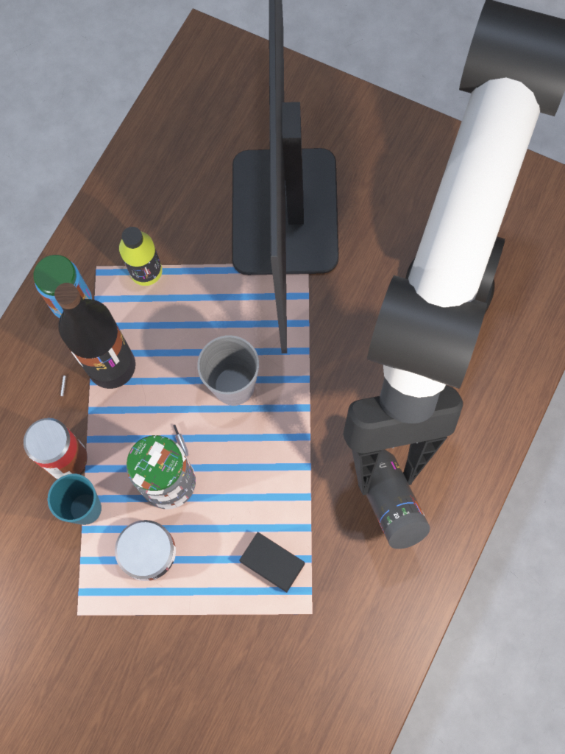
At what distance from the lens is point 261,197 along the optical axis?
1.682 m

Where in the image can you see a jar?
(56,275)

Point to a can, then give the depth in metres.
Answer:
(145,550), 1.495 metres

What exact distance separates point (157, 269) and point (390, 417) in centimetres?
51.6

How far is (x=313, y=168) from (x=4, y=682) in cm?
91.9

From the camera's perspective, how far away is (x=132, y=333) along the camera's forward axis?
5.353ft

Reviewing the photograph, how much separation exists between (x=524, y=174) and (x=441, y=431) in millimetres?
564

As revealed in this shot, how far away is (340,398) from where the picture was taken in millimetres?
1590

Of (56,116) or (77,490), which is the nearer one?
(77,490)

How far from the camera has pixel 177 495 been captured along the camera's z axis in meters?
1.481

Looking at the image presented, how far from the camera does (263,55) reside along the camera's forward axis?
69.86 inches

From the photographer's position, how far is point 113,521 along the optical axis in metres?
1.545

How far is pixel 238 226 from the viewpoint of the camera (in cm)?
166.8

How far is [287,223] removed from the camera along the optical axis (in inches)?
65.62

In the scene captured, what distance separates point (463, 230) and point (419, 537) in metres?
0.442

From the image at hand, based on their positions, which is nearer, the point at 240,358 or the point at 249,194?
the point at 240,358

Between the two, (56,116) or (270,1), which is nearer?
(270,1)

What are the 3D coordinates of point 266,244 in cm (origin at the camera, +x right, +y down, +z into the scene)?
(-2.5, -21.2, 165.8)

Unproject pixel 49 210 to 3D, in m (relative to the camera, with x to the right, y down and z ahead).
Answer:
(-0.537, -0.384, 2.396)
